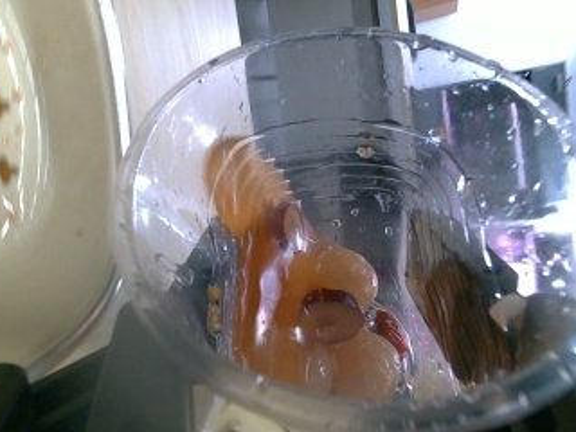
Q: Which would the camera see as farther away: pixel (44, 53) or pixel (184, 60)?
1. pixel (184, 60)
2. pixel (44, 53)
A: 1. pixel (184, 60)
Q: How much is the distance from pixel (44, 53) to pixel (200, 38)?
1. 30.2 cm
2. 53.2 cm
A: 1. 30.2 cm
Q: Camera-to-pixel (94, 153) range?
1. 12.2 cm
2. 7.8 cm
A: 1. 12.2 cm
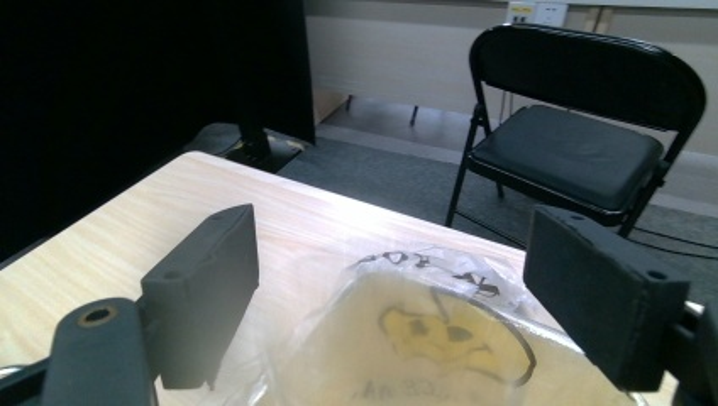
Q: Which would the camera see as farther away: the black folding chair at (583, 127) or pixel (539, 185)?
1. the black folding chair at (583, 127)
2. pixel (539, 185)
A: 1. the black folding chair at (583, 127)
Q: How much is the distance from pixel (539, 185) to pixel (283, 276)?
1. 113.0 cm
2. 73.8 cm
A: 2. 73.8 cm
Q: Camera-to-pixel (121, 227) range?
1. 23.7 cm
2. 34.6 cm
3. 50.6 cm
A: 3. 50.6 cm
